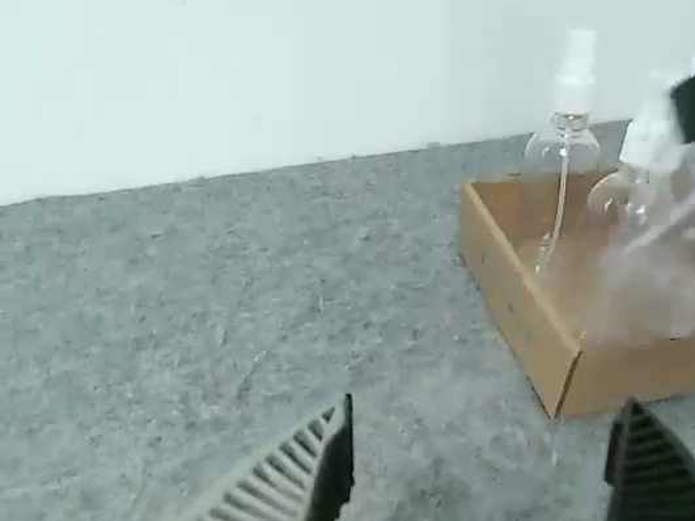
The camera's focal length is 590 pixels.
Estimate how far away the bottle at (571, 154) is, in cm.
31.1
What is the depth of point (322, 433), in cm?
11.1
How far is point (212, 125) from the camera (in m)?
0.407
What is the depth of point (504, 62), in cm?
44.8
